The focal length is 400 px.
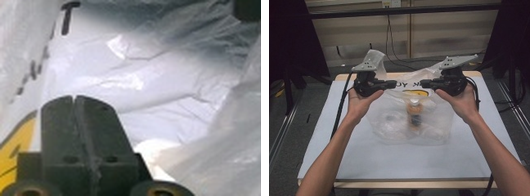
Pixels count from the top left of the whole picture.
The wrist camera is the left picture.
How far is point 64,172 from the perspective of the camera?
7.8 cm

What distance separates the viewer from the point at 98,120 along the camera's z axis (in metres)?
0.097

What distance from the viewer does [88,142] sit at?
3.42 inches

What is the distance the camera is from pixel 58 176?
78 millimetres
